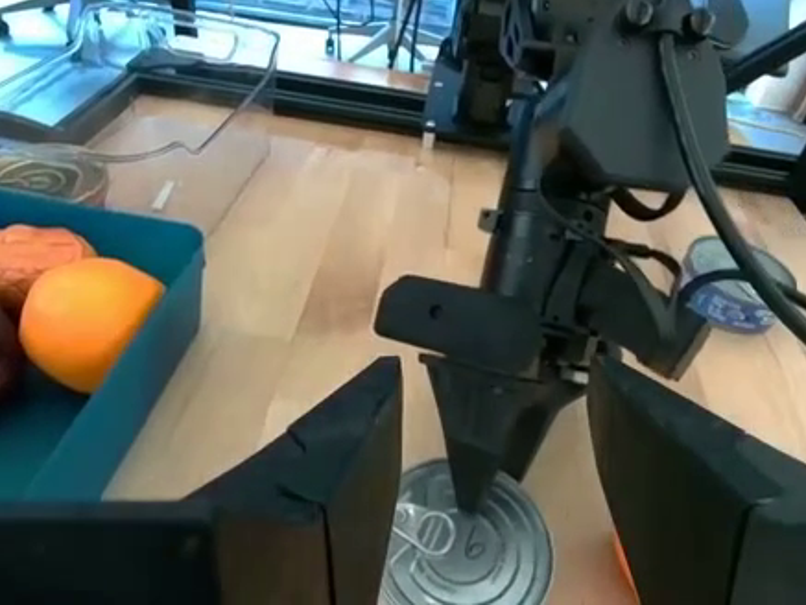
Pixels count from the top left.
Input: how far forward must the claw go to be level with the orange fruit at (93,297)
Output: Around 0.194 m.
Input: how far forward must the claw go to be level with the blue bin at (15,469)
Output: Around 0.153 m.
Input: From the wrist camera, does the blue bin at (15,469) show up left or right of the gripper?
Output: Left.
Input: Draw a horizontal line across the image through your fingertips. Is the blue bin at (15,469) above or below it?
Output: Below.
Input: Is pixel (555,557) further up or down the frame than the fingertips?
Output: Down.
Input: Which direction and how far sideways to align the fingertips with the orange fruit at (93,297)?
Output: Left by 0.191 m.
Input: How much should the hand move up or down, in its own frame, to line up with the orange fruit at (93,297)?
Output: Down by 0.061 m.
